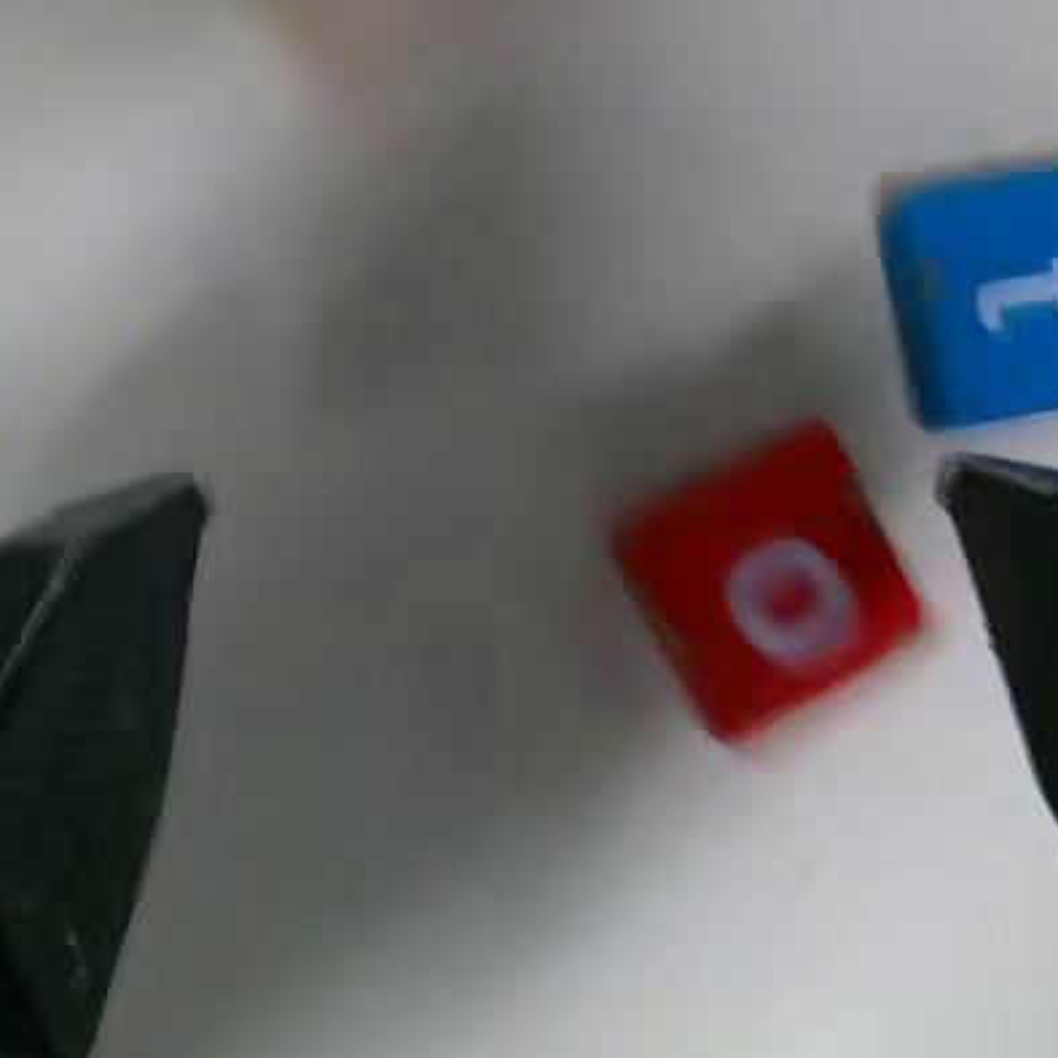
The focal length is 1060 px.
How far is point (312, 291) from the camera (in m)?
0.138
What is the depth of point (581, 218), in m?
0.142
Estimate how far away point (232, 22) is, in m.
0.139
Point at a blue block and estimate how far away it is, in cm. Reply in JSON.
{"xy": [1021, 294], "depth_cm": 13.7}
